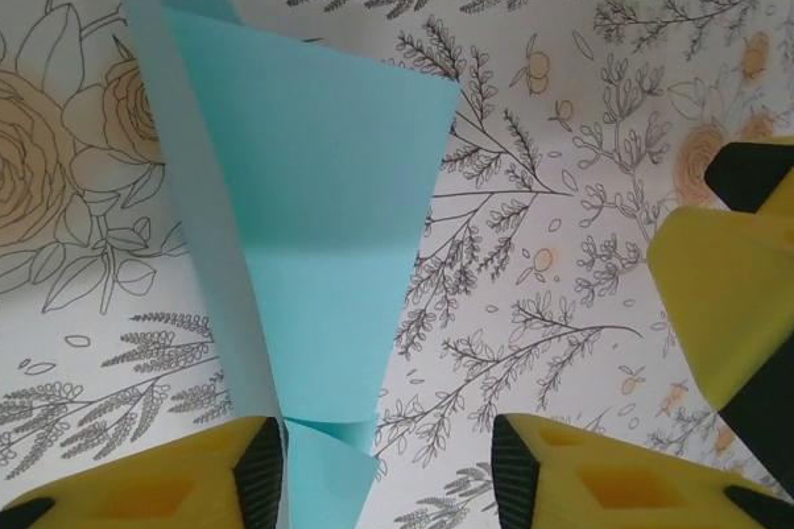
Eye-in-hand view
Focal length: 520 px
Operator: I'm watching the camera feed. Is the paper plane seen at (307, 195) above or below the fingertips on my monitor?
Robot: Above.
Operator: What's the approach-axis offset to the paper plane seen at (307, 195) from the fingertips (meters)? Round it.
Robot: Approx. 0.06 meters.
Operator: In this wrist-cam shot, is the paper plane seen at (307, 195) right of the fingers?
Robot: No.
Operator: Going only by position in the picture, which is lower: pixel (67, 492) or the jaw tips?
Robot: Pixel (67, 492).
